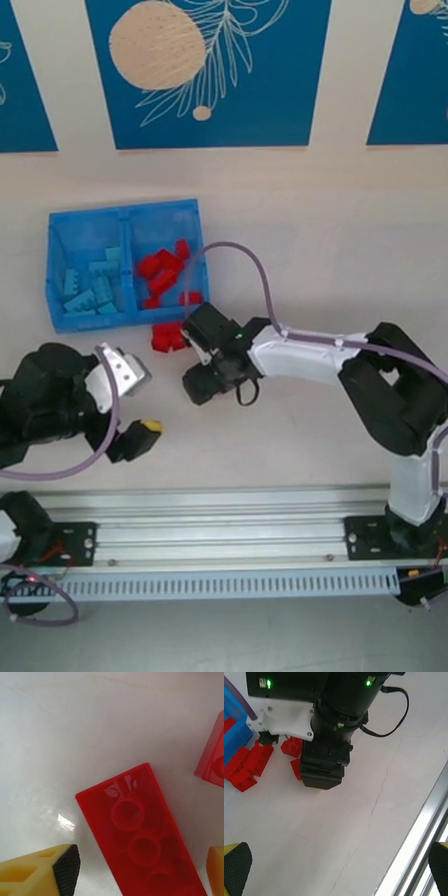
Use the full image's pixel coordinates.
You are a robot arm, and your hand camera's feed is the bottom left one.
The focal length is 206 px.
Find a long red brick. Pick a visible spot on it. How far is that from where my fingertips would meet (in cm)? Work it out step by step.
Where the fingertips would meet: at (142, 855), depth ≈ 9.4 cm
Long red brick: at (140, 834), depth ≈ 8.1 cm
Ahead = object depth − fingertip depth = 8.1 − 9.4 = -1.3 cm
Right of the fingertips ≈ -0.1 cm
Down from the fingertips ≈ -1.3 cm
Distance = √(ahead² + right² + down²) = √((-1.3)² + (-0.1)² + (-1.3)²) = 1.8 cm
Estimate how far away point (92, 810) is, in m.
0.082
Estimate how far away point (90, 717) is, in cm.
10.0
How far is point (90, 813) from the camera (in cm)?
8.2
